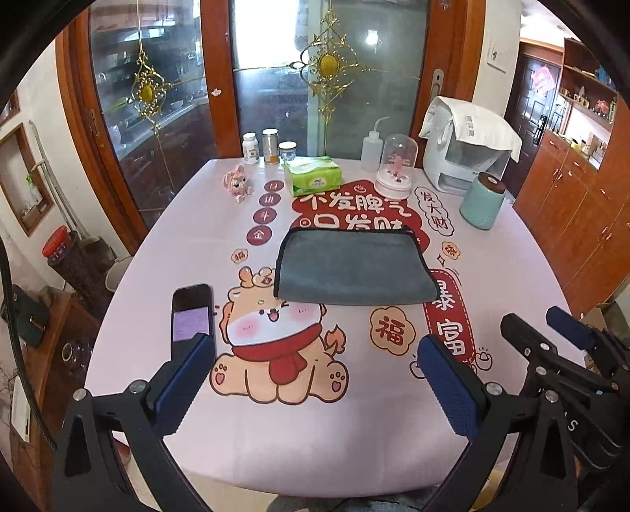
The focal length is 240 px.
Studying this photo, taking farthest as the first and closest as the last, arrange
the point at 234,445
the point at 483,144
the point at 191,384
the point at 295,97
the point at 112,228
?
the point at 112,228, the point at 295,97, the point at 483,144, the point at 234,445, the point at 191,384

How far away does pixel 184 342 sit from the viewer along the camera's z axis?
34.5 centimetres

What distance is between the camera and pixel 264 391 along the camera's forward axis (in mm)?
315

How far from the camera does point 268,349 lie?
358 mm

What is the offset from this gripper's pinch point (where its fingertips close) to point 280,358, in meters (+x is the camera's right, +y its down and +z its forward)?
(-0.050, 0.105, 0.219)

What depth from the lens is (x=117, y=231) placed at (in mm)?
1056

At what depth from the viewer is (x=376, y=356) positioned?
13.91 inches

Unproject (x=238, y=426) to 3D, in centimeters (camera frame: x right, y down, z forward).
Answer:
(-10.6, 22.6, 27.8)

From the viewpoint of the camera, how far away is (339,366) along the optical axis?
34.2 cm

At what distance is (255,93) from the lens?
24.81 inches

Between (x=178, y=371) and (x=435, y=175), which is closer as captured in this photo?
(x=178, y=371)

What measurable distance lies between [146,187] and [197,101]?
0.543m

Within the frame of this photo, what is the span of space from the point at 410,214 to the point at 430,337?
54.7 cm

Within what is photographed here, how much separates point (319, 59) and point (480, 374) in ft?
2.908

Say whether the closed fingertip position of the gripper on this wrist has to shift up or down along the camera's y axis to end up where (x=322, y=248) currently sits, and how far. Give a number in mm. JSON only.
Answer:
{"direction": "up", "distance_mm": 71}

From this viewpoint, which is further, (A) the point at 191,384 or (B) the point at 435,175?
(B) the point at 435,175

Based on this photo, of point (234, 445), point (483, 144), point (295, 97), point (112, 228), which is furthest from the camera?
point (112, 228)

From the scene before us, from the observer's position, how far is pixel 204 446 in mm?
250

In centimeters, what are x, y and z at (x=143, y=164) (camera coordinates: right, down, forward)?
(-78.6, -47.6, 84.7)

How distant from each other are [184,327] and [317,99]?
2.437 feet

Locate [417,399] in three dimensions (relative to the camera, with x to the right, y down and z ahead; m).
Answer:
(0.158, 0.200, 0.304)

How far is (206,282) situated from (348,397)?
327 mm

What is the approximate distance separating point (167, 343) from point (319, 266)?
313mm

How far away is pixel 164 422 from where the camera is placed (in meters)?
0.058

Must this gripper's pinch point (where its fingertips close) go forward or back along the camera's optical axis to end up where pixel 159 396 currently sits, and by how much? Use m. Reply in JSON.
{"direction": "back", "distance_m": 0.069}

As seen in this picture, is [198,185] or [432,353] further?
[198,185]

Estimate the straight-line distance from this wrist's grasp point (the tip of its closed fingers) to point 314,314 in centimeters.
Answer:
27.3
